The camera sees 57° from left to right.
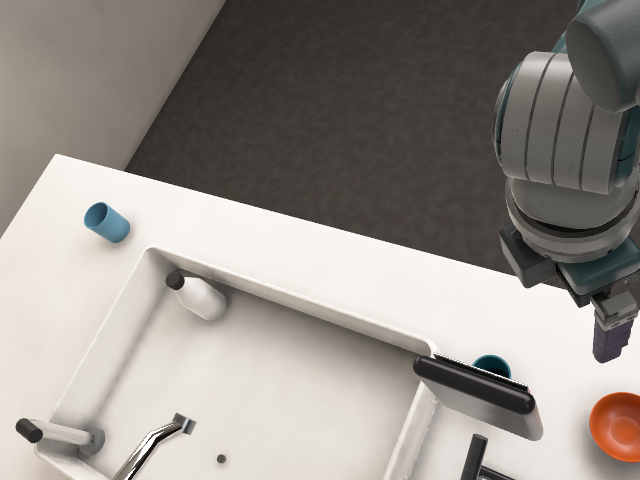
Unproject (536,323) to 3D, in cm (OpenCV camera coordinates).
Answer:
(37.2, 14.4, 101.8)

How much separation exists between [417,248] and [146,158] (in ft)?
4.860

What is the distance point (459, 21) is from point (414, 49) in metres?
0.223

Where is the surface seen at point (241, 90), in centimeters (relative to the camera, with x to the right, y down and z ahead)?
(-38.0, -72.4, 286.7)

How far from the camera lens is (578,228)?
0.302 meters

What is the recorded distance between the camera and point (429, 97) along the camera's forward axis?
2.434 metres

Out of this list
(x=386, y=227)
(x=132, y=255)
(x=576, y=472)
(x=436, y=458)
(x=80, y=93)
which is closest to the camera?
(x=576, y=472)

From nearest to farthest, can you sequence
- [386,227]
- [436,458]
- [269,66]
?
[436,458] < [386,227] < [269,66]

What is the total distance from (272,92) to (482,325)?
6.543ft

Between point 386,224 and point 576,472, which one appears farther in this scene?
point 386,224

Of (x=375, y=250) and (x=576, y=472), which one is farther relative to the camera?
(x=375, y=250)

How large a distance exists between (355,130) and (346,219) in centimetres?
42.5

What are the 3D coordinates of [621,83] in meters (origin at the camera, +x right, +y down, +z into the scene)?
(0.089, -0.046, 0.174)

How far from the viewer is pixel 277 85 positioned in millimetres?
2792

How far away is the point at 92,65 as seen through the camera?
263.5 centimetres

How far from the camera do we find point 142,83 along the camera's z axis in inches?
113.79

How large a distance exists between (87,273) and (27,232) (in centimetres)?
28.8

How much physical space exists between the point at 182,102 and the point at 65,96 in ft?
1.951

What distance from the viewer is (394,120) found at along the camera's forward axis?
8.030 ft

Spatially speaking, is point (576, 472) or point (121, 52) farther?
point (121, 52)

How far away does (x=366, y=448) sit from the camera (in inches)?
40.52

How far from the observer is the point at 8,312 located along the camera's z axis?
4.926 feet

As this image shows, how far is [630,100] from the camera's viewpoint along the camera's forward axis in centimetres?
17.9
